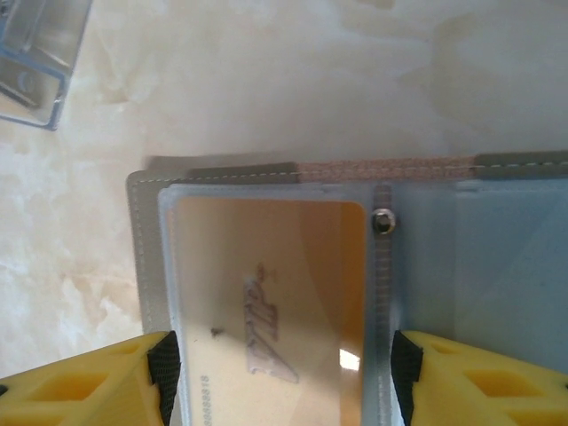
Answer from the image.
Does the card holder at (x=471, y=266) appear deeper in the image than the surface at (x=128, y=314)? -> No
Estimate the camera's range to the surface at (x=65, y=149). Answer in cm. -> I'd estimate 13.1 centimeters.
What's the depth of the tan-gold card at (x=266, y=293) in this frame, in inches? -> The depth is 3.8 inches.
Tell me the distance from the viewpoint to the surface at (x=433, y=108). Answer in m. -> I'd estimate 0.083 meters.
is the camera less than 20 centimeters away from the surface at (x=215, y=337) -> Yes
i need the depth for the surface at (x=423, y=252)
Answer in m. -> It's about 0.089 meters away.
